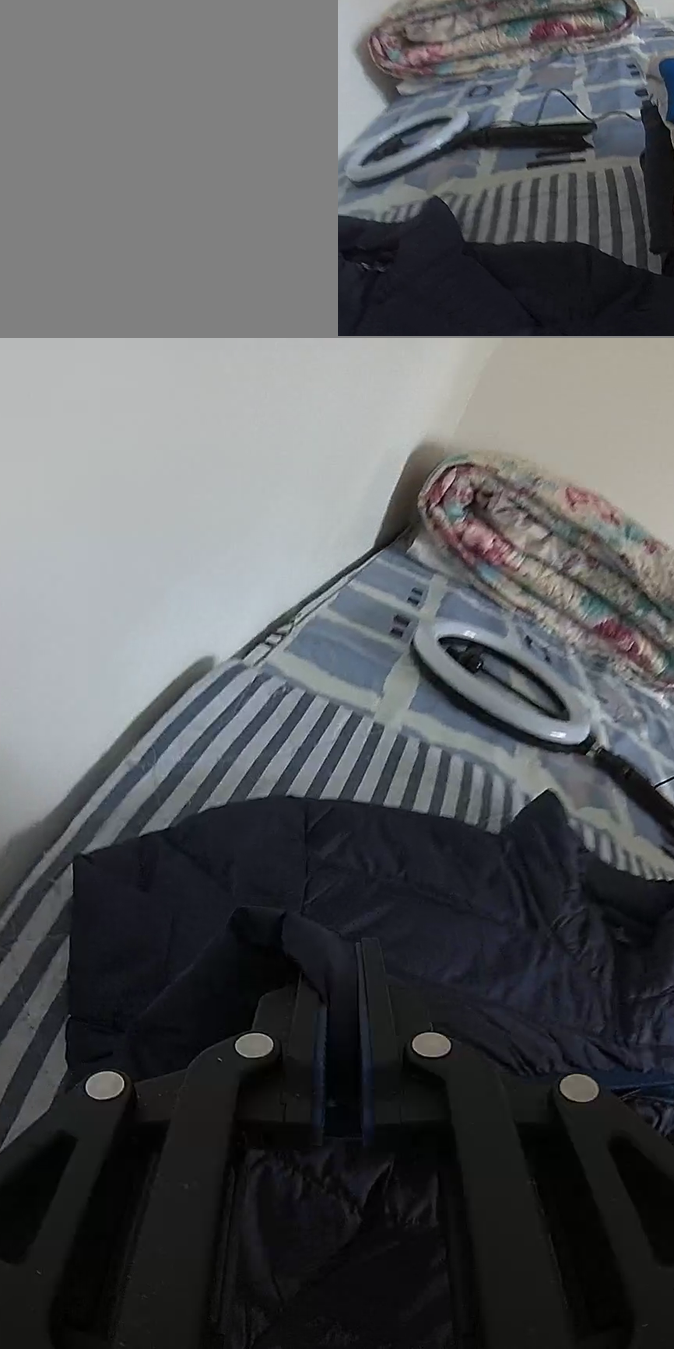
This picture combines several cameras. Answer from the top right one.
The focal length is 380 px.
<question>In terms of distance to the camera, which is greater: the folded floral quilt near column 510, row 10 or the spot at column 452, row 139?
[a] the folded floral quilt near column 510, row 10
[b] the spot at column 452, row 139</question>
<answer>[a] the folded floral quilt near column 510, row 10</answer>
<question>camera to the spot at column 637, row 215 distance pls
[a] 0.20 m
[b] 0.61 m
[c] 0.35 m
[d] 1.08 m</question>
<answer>[c] 0.35 m</answer>
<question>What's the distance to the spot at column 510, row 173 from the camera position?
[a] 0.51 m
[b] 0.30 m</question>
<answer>[a] 0.51 m</answer>
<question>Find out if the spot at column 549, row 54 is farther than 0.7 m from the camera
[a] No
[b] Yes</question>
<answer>[b] Yes</answer>
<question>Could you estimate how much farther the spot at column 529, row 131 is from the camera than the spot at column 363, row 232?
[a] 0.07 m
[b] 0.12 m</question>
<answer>[b] 0.12 m</answer>
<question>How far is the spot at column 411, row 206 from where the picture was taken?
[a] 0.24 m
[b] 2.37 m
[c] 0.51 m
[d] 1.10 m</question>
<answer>[c] 0.51 m</answer>
